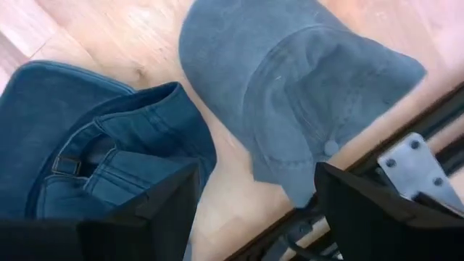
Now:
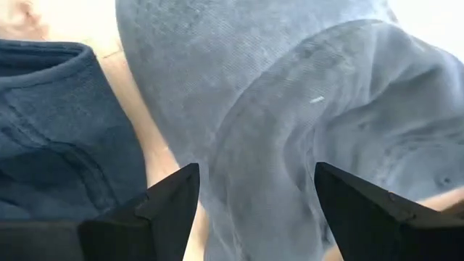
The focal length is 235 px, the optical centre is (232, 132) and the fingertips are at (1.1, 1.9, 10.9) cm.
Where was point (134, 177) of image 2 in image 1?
[205, 141]
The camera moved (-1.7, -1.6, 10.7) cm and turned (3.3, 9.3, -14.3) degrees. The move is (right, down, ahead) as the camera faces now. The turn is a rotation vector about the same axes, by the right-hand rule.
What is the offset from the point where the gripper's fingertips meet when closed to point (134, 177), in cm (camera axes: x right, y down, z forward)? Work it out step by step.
Match in image 1: (205, 141)
Lens distortion: small
Corrected for the turn = (205, 141) rotated by (-3.3, -9.3, 14.3) degrees = (162, 143)
Disparity in y = 143 - 177 = -34 px
Pixels from centre = 143 - 132 = 11 px
Depth = (focal length × move down - pixels from centre × move ahead) / disparity = (235 × (-1.6) - 11 × 10.7) / (-34) = (-376 - 117.7) / (-34) = -493.7 / (-34) = 14.5 cm
Right of the camera = (x - centre x) × depth / focal length = (134 - 232) × 14.5 / 235 = -6.0 cm
Down from the camera = (y - centre y) × depth / focal length = (177 - 132) × 14.5 / 235 = 2.8 cm
Offset = (right, down, depth) - fingertips = (-6.0, 2.8, 14.5) - (1.1, 1.9, 10.9) = (-7.1, 0.9, 3.6) cm
Between the fingers? no
